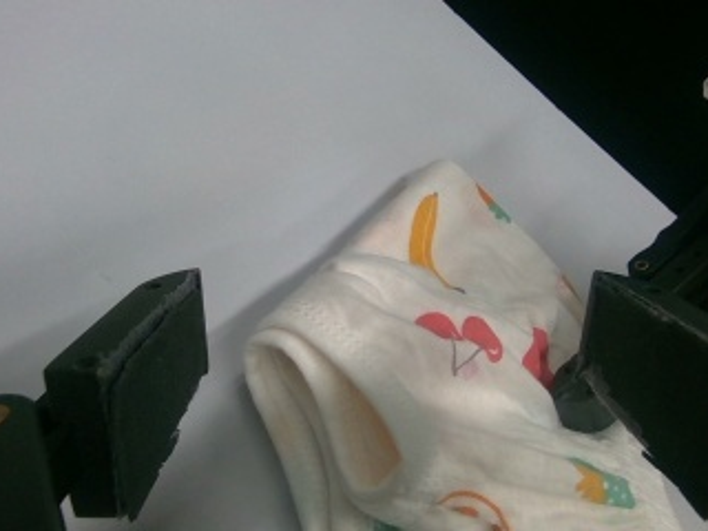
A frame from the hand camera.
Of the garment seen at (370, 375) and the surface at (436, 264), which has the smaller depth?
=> the garment seen at (370, 375)
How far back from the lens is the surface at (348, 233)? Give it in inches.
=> 7.5in
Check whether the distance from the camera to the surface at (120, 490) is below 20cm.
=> yes
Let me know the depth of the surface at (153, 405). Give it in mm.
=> 74mm
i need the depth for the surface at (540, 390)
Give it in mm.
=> 155mm
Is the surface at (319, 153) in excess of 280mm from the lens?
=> no
